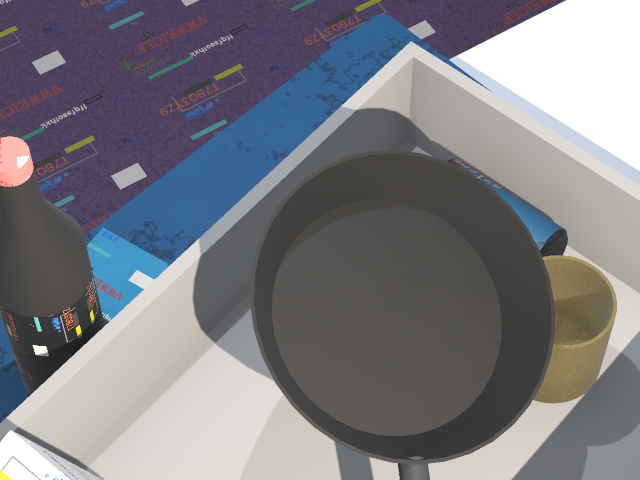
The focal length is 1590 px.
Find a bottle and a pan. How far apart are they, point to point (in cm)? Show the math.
Bottle: at (41, 273), depth ≈ 114.5 cm
Pan: at (402, 308), depth ≈ 122.6 cm
Difference across the image ≈ 26.5 cm
Depth difference = 122.6 − 114.5 = 8.1 cm
Total distance = √(difference across the image² + depth difference²) = √(26.5² + 8.1²) = 27.7 cm
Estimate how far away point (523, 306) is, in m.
1.234
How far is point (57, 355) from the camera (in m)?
1.231
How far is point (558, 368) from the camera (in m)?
1.257
